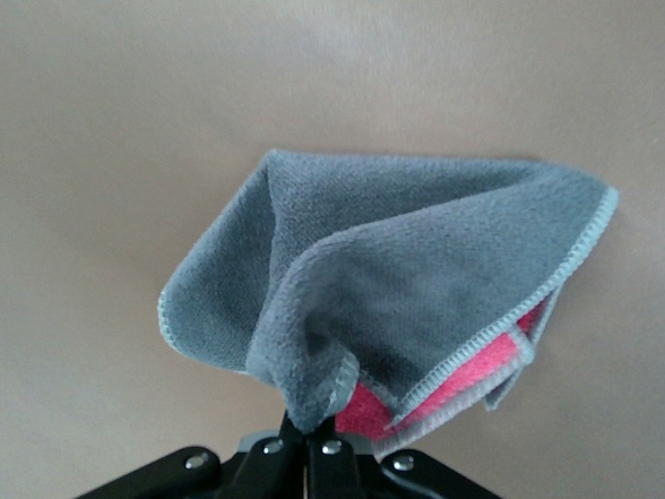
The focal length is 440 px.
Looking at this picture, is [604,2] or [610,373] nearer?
[604,2]

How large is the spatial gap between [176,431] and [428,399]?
0.16 metres

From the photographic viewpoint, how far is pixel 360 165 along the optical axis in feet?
0.60

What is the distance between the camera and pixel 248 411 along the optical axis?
235 mm

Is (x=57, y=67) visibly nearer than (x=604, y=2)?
No

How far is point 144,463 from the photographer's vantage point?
266 mm

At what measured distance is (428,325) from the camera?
0.17 metres

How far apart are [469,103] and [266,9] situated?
9.7 centimetres

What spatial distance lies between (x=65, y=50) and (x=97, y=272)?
0.12 meters

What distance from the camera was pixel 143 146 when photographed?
0.22m

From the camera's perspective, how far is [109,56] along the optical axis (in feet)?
0.72

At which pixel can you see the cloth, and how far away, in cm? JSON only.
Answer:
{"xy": [310, 418], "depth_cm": 13.2}

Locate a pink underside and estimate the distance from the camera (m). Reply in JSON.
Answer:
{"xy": [365, 413], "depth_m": 0.163}

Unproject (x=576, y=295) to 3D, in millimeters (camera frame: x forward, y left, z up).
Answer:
(175, -100, -19)

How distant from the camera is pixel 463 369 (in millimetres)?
166

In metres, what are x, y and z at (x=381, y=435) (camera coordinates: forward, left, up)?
(0.167, -0.019, -0.072)

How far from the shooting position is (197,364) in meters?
0.24

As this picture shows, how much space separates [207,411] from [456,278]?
0.16 metres

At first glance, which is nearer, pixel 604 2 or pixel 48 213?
pixel 604 2
